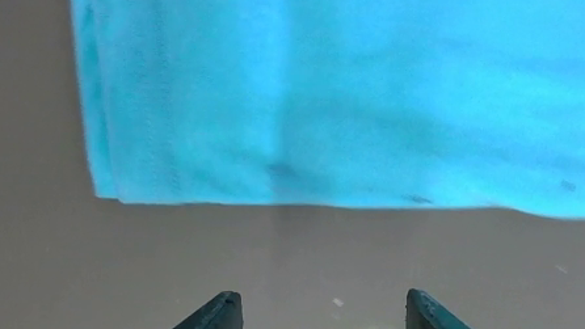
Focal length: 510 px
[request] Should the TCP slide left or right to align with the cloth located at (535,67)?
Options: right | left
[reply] right
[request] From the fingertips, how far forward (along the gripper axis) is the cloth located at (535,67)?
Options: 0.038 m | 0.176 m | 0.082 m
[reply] 0.082 m
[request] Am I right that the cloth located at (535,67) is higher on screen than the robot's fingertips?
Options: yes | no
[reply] yes
